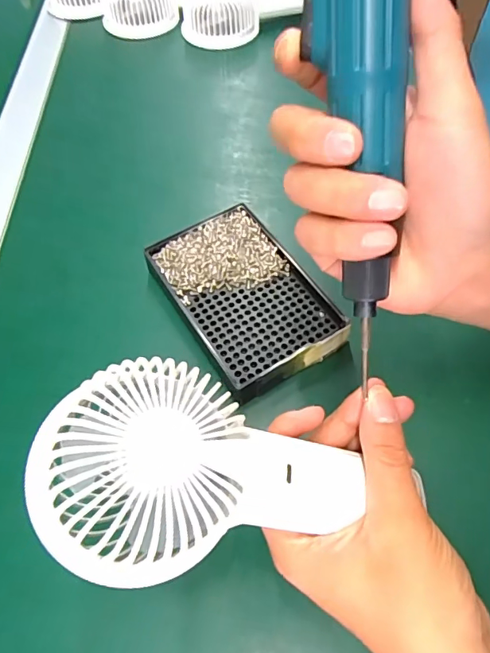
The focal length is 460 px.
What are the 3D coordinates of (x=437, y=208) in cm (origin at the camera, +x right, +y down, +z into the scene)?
(7.9, -4.8, 18.6)

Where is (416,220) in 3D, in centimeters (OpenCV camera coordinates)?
(7.4, -4.5, 19.4)

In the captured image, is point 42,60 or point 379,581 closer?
point 379,581

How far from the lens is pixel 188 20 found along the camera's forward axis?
529mm

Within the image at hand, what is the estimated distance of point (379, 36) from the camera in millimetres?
173

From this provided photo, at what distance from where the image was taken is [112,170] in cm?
42.8

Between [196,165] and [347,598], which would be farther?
[196,165]

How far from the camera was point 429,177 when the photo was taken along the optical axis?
183 millimetres

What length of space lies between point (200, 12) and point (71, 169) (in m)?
0.246

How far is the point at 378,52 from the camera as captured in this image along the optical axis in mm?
174

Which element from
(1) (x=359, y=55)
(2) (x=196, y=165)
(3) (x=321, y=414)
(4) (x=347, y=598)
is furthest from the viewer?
(2) (x=196, y=165)

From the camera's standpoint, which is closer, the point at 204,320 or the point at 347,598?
the point at 347,598

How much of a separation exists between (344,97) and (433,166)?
0.045 meters

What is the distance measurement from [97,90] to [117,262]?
0.230 metres

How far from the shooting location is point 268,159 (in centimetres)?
42.6

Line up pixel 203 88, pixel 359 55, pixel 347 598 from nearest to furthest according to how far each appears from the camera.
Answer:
pixel 359 55 < pixel 347 598 < pixel 203 88

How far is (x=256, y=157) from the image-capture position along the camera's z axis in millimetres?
429

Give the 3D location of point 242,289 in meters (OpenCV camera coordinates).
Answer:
(-0.001, -0.027, 0.335)

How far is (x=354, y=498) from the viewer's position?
0.209 m

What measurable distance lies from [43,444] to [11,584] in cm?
11.7

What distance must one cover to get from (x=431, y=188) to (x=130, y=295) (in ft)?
0.781

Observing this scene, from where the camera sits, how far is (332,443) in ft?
0.759

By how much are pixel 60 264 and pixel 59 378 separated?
0.335 ft
